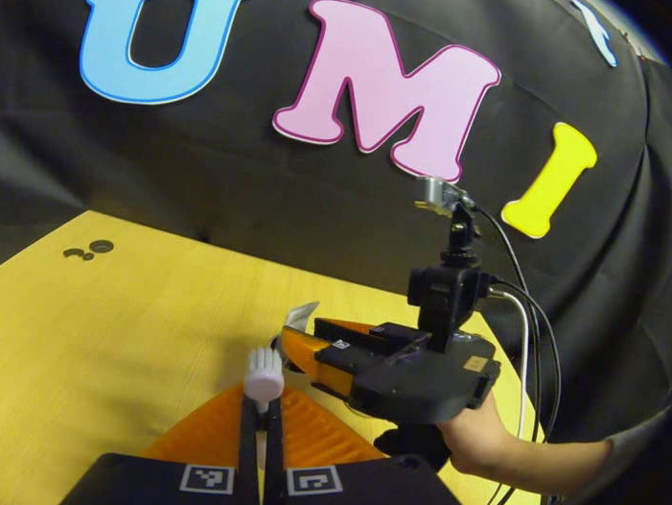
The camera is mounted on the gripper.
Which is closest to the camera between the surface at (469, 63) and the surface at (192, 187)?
surface at (469, 63)
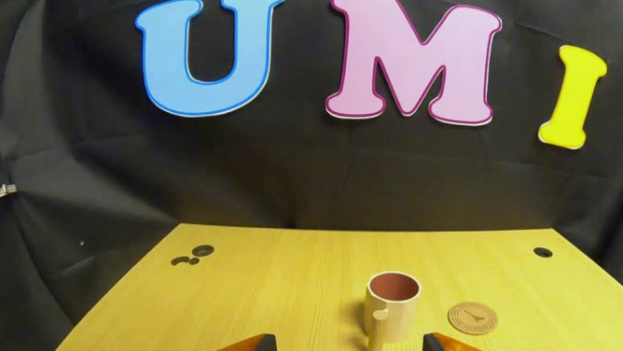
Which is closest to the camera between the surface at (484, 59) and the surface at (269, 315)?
surface at (269, 315)
